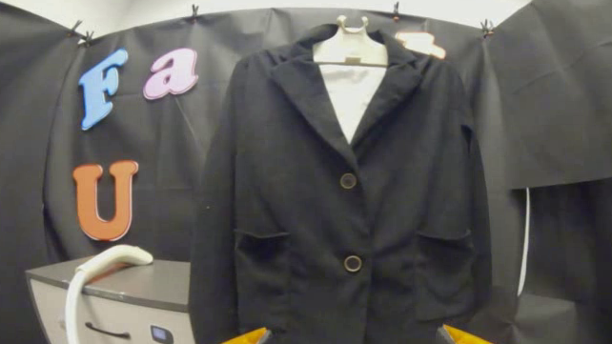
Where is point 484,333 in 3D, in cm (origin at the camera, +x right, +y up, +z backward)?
(61.4, -64.3, -79.9)

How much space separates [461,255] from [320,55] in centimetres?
46.0

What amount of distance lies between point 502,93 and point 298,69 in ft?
2.743

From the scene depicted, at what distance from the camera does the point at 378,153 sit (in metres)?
0.439

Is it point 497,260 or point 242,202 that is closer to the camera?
point 242,202

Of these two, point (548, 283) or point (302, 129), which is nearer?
point (302, 129)

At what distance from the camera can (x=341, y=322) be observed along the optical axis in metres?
0.354

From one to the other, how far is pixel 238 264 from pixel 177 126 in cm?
73.0

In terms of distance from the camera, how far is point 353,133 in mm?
461

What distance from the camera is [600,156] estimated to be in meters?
0.479

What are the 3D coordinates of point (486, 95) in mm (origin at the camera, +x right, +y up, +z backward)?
(649, 353, -971)

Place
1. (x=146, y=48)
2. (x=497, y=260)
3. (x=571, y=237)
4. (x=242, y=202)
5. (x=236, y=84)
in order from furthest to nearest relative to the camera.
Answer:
(x=146, y=48) > (x=497, y=260) > (x=571, y=237) > (x=236, y=84) > (x=242, y=202)

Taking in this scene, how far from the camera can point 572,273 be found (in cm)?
61.1

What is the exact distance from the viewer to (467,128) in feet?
1.559

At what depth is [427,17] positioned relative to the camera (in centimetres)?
106.6

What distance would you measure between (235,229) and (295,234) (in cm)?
8.1

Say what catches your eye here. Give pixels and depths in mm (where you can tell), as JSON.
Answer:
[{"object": "black buttoned jacket", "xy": [342, 218], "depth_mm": 399}, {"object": "thin white cord", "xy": [525, 242]}, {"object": "grey cabinet", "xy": [123, 313]}]

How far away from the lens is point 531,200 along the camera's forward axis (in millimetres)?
850
